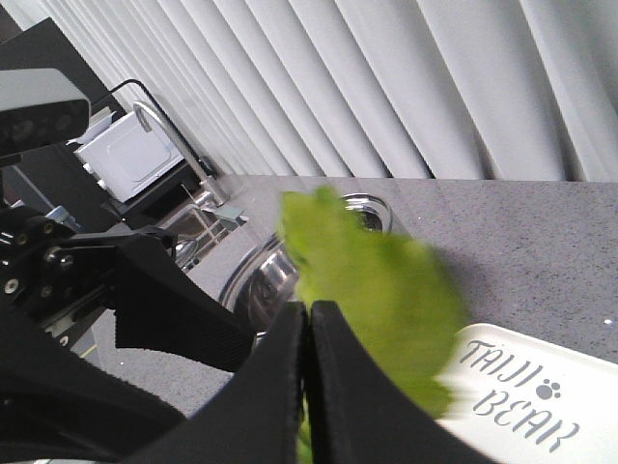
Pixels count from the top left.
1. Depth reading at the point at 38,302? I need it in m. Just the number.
0.20
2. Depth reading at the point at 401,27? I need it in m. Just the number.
0.68
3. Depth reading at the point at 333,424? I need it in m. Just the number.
0.07
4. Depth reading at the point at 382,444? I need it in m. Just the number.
0.06
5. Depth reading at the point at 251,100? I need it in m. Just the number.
1.09
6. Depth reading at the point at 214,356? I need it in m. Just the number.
0.21
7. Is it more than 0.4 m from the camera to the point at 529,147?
Yes
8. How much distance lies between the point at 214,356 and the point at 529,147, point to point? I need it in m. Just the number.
0.57
